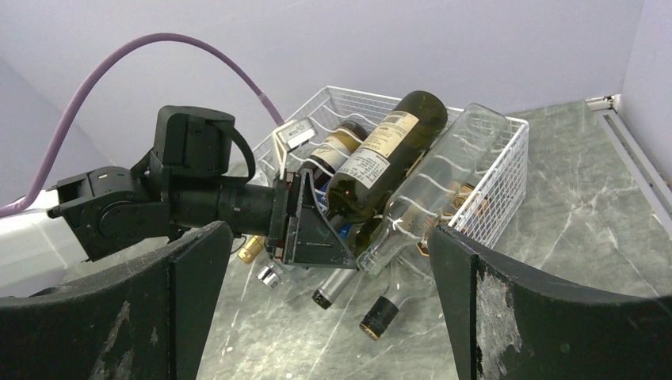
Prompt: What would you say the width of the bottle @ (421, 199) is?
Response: 5.6 cm.

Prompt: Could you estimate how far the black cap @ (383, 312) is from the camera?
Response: 41.0 cm.

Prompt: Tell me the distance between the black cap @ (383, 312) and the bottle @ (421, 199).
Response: 14.2 cm.

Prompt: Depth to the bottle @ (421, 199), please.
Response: 38.9 cm.

